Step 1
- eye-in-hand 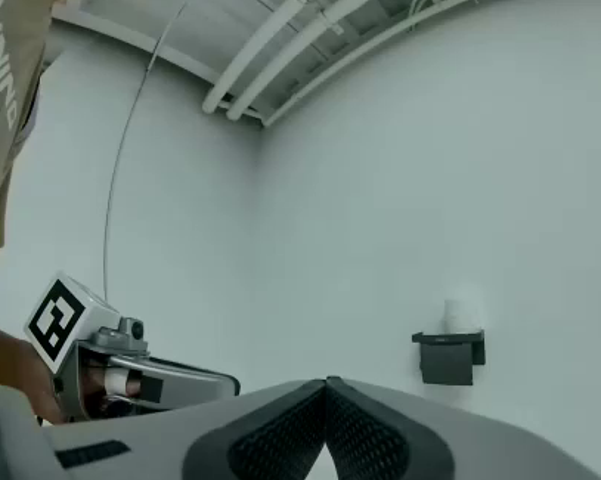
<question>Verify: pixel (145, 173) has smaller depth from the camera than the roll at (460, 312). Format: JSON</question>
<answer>{"result": false}</answer>
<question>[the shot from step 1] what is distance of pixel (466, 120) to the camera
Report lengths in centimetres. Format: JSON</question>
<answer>{"result_cm": 60.7}</answer>
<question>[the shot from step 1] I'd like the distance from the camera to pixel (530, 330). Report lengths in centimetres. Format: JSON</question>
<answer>{"result_cm": 34.4}</answer>
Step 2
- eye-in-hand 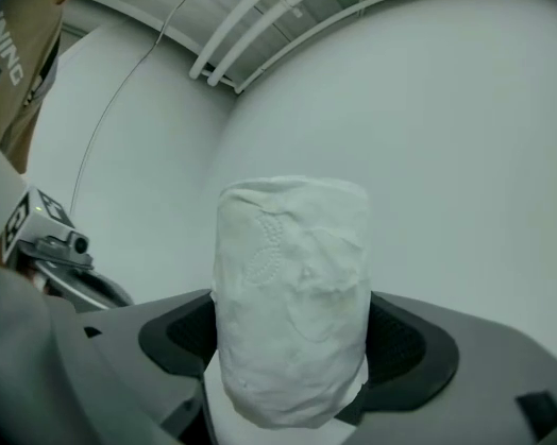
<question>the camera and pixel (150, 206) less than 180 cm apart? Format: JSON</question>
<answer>{"result": true}</answer>
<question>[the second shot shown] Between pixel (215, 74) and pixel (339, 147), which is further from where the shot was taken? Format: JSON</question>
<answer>{"result": "pixel (215, 74)"}</answer>
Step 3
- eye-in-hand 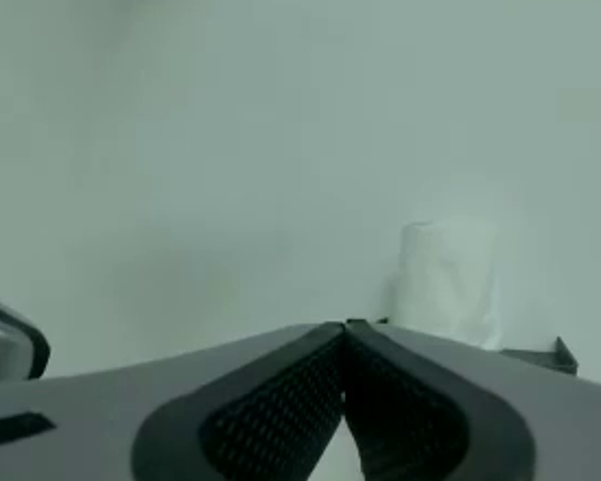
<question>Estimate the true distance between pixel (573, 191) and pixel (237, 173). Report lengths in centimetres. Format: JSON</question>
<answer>{"result_cm": 44.8}</answer>
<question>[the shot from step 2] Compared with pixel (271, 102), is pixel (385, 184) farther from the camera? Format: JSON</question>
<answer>{"result": false}</answer>
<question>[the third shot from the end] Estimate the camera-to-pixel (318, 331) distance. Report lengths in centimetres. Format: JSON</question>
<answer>{"result_cm": 84.6}</answer>
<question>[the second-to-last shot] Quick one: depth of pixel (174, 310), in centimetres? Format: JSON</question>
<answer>{"result_cm": 7.1}</answer>
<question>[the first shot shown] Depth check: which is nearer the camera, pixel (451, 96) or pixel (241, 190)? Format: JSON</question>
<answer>{"result": "pixel (451, 96)"}</answer>
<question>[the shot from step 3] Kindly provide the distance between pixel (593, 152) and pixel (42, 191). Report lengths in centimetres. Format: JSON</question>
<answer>{"result_cm": 118.1}</answer>
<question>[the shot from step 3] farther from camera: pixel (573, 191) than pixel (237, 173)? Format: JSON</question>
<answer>{"result": false}</answer>
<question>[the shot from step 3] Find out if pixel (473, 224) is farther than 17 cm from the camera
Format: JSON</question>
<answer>{"result": true}</answer>
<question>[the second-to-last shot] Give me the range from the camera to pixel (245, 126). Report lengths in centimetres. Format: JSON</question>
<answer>{"result_cm": 87.9}</answer>
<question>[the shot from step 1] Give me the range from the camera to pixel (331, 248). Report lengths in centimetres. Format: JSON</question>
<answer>{"result_cm": 91.1}</answer>
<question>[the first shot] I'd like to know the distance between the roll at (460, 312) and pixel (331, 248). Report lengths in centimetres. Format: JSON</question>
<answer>{"result_cm": 54.0}</answer>
